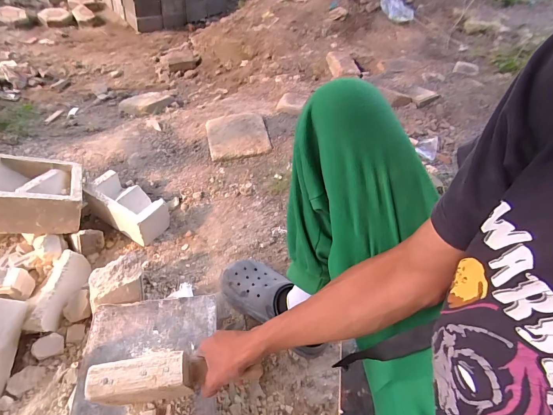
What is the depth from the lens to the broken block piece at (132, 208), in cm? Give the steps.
Edge pixels: (88, 182), (163, 233)
True span parallel to the image plane ≈ 24.3 cm
Apparent span = sqrt((163 - 88)^2 + (233 - 182)^2) = 91 px
Focal length ≈ 300 px
Depth = focal length * true span / apparent span = 300 * 24.3 / 91 = 80.1 cm
